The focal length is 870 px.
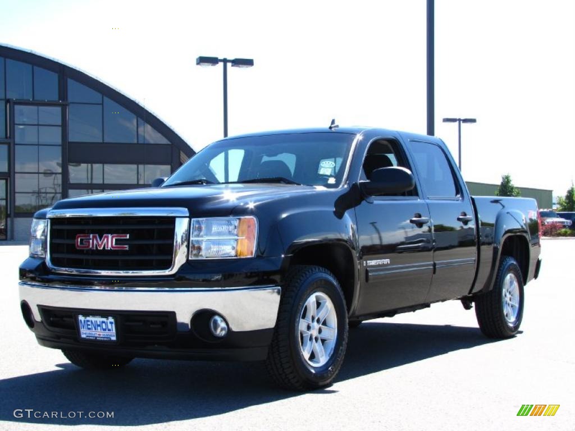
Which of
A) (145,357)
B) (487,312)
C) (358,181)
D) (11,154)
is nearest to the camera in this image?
(145,357)

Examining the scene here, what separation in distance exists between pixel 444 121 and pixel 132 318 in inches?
1466

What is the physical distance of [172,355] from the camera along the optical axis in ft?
18.2

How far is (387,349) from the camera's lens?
810cm

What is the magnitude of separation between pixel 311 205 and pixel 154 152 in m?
41.7

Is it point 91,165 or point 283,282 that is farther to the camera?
point 91,165

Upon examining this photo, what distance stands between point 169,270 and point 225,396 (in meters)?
1.00

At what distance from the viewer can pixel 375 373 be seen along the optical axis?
22.2 feet

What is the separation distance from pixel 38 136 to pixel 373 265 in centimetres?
4191

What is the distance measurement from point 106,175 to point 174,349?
41784mm

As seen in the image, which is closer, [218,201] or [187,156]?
[218,201]

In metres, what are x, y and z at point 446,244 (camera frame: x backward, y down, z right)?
(-7.74, 0.26, 1.42)

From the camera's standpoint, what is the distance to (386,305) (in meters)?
6.96

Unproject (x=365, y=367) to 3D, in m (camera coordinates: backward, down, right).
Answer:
(-7.04, 1.24, 0.63)

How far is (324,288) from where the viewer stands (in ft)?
20.1

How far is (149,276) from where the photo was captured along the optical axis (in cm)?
556

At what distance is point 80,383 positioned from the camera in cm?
638

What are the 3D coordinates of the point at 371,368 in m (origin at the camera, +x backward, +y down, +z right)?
(-6.98, 1.24, 0.68)

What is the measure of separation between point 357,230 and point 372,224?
0.77 ft

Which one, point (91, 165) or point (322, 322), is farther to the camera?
point (91, 165)

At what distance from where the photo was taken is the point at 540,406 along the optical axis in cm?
562

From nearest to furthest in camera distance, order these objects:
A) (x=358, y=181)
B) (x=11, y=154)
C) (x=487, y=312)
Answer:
(x=358, y=181), (x=487, y=312), (x=11, y=154)

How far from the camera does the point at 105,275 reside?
5.69m
